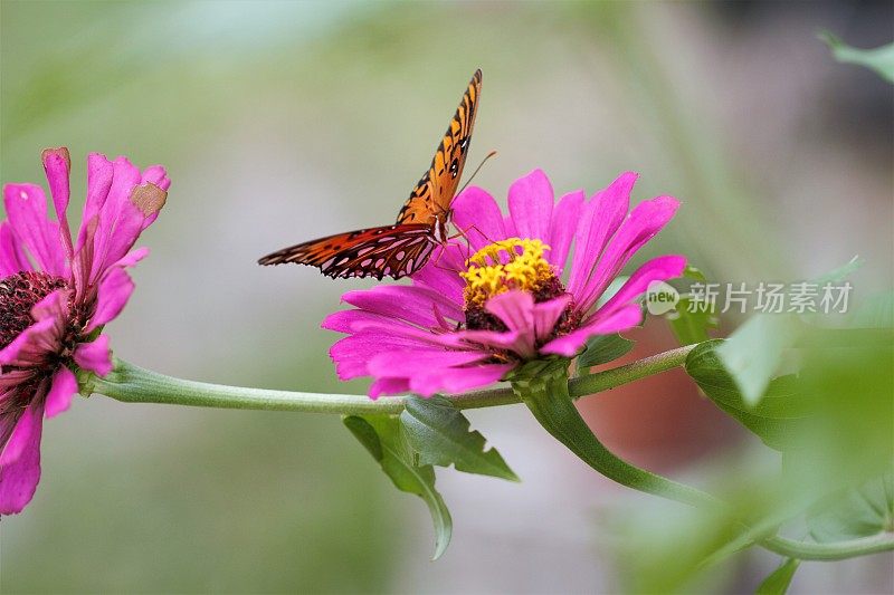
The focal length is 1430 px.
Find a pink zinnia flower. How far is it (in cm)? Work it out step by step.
Location: (506, 290)
Edge pixels: (339, 367), (677, 203)
Apparent size = sqrt((677 - 339)^2 + (367 - 203)^2) = 376 px
Physical size: about 7.5 cm
Depth = focal length * physical size / apparent size = 1430 * 7.5 / 376 = 28.5 cm
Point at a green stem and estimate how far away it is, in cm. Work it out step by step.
Location: (339, 404)
Edge pixels: (97, 391), (683, 360)
Apparent size = sqrt((683 - 97)^2 + (391 - 360)^2) = 587 px
Physical size: about 10.8 cm
Depth = focal length * physical size / apparent size = 1430 * 10.8 / 587 = 26.3 cm
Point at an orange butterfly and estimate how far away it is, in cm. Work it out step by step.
Location: (410, 222)
Edge pixels: (330, 276), (479, 95)
Apparent size = sqrt((479 - 330)^2 + (276 - 95)^2) = 234 px
Physical size: about 4.7 cm
Depth = focal length * physical size / apparent size = 1430 * 4.7 / 234 = 28.7 cm
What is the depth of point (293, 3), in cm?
41.6
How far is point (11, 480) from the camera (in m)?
0.27
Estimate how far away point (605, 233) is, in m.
0.28
